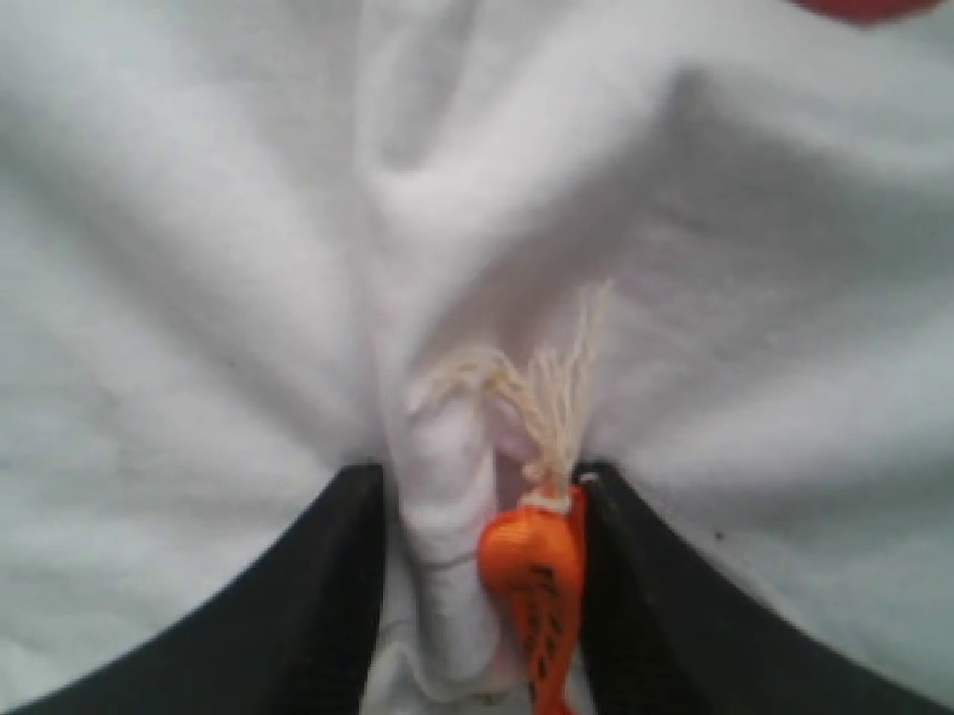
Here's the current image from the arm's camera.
Distance from the end of the fingers to the orange neck tag at (532, 583), please. Answer in cm. Leave out the unit. Answer: 2.0
